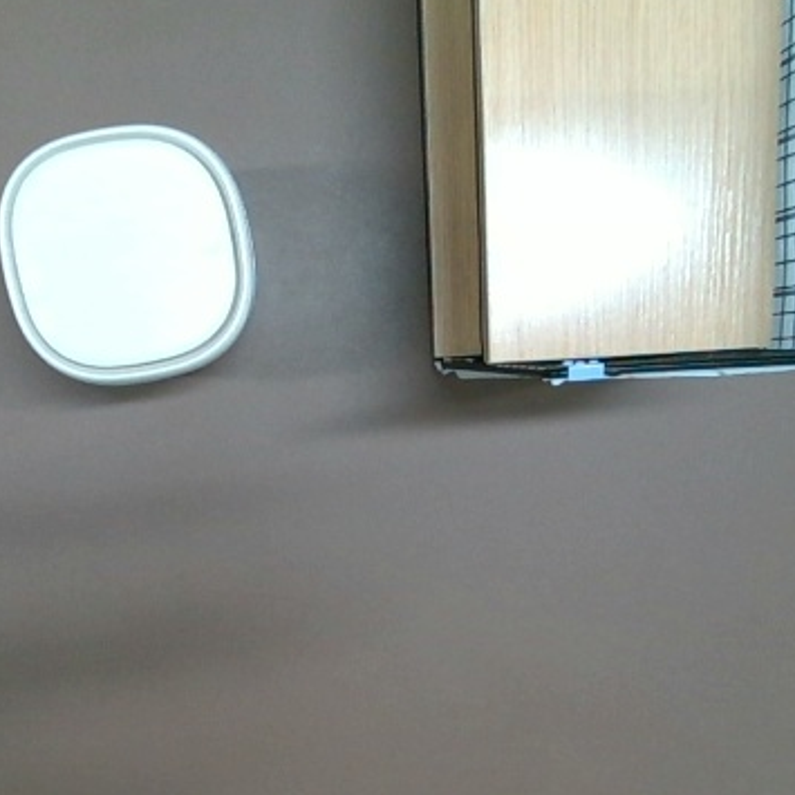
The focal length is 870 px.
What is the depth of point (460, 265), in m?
0.575
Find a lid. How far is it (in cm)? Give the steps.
Position in the image: (126, 254)
Edge pixels: (99, 130), (155, 379)
Span in pixels = √((155 - 99)² + (379 - 130)²) = 255 px
Actual span ≈ 13.2 cm
Depth = focal length · actual span / span in pixels = 870 · 13.2 / 255 = 45.0 cm
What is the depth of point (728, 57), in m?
0.427
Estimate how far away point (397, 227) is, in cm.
58.9
